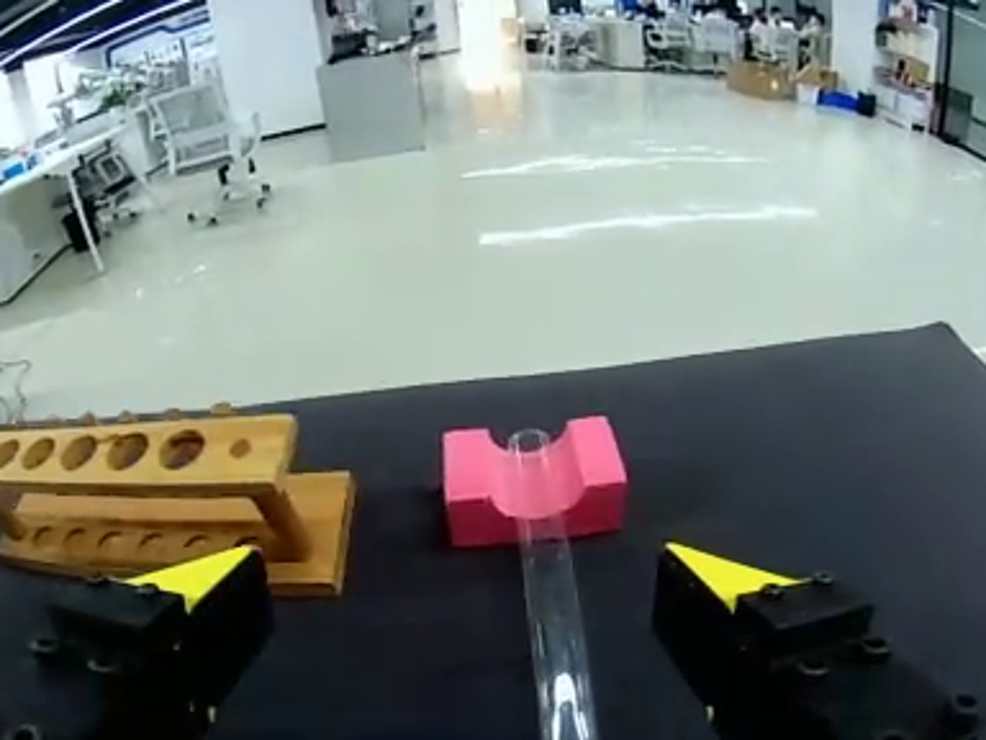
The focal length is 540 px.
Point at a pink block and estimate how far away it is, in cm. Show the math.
Location: (579, 486)
Edge pixels: (446, 490), (625, 473)
Span in the image = sqrt((625 - 446)**2 + (490 - 473)**2) = 180 px
True span ~ 7.7 cm
Depth = focal length * true span / span in the image = 540 * 7.7 / 180 = 23.1 cm
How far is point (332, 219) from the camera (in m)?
2.76
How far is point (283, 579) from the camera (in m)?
0.22
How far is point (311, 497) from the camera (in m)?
0.26
